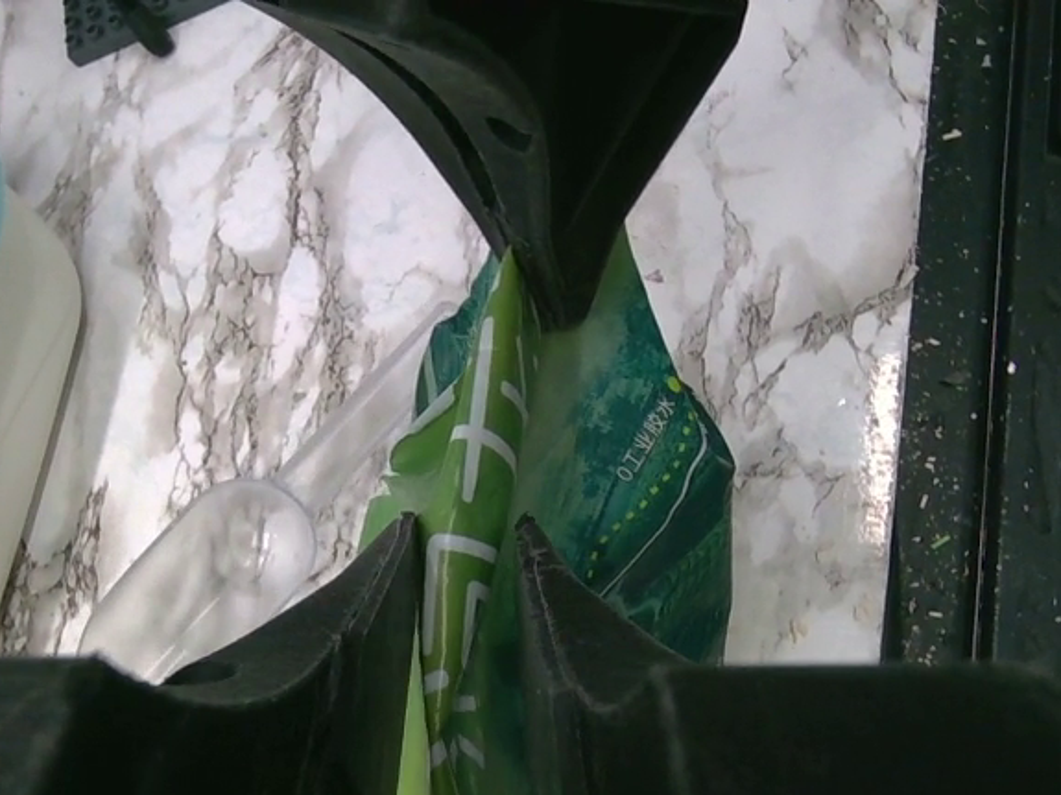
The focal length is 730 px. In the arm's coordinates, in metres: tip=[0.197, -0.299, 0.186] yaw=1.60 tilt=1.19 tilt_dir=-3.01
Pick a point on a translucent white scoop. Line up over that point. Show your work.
Translucent white scoop: pixel (231, 563)
Spot straight below the gripper: (466, 542)
Offset right in the picture: about -0.171 m
Offset up in the picture: about 0.027 m, ignoring height (the point only appears below the landing spot because of the viewpoint)
Picture right, in the arm's axes = (cos(yaw), sin(yaw)) = (cos(1.60), sin(1.60)) = (-0.029, 1.000)
Picture up, in the arm's axes = (-sin(yaw), cos(yaw)) = (-1.000, -0.029)
Move = offset right * picture right + offset up * picture up = -0.171 * (-0.029, 1.000) + 0.027 * (-1.000, -0.029) = (-0.022, -0.172) m
Target = tip + move = (0.197, -0.299) + (-0.022, -0.172) = (0.175, -0.471) m
Length of the move = sqrt((-0.022)^2 + (-0.172)^2) = 0.173 m
Lined up to begin with (within 0.02 m)? 0.173 >= 0.02, so no
